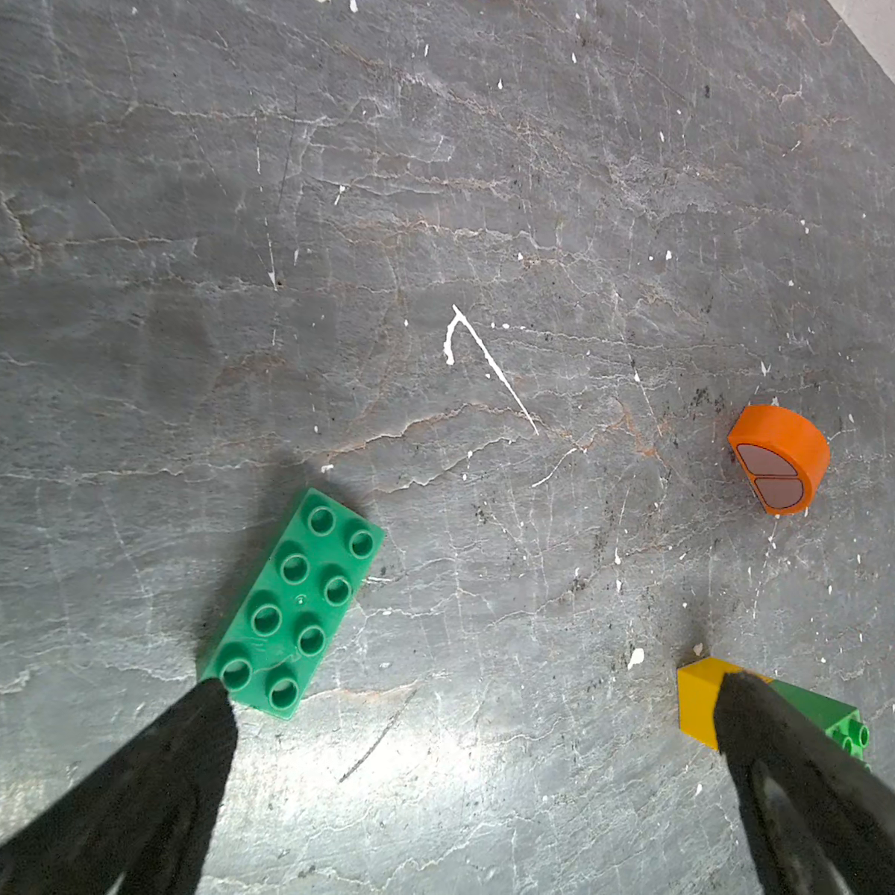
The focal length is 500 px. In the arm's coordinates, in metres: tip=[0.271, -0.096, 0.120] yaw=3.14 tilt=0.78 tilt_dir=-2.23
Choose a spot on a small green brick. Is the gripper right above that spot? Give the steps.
Small green brick: pixel (265, 657)
Going straight down, the gripper lands at: (346, 618)
Error right in the image ≈ -0.026 m
Error up in the image ≈ -0.009 m
Image right, in the arm's axes = (cos(yaw), sin(yaw)) = (cos(3.14), sin(3.14)) = (-1.000, 0.002)
Image up, in the arm's axes = (-sin(yaw), cos(yaw)) = (-0.002, -1.000)
Move = error right · image right + error up · image up = -0.026 · (-1.000, 0.002) + (-0.009) · (-0.002, -1.000) = (0.026, 0.009) m
Goal = tip + move = (0.271, -0.096) + (0.026, 0.009) = (0.297, -0.087) m
Length of the move = √(0.026² + 0.009²) = 0.028 m
Lined up (within 0.02 m)? 0.028 ≥ 0.02, so no
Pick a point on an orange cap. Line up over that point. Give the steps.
Orange cap: pixel (782, 449)
Going straight down, the gripper lands at: (346, 618)
Error right in the image ≈ 0.256 m
Error up in the image ≈ 0.063 m
Image right, in the arm's axes = (cos(yaw), sin(yaw)) = (cos(3.14), sin(3.14)) = (-1.000, 0.002)
Image up, in the arm's axes = (-sin(yaw), cos(yaw)) = (-0.002, -1.000)
Move = error right · image right + error up · image up = 0.256 · (-1.000, 0.002) + 0.063 · (-0.002, -1.000) = (-0.256, -0.062) m
Goal = tip + move = (0.271, -0.096) + (-0.256, -0.062) = (0.015, -0.158) m
Length of the move = √((-0.256)² + (-0.062)²) = 0.263 m
Lined up before the move (within 0.02 m)? 0.263 ≥ 0.02, so no
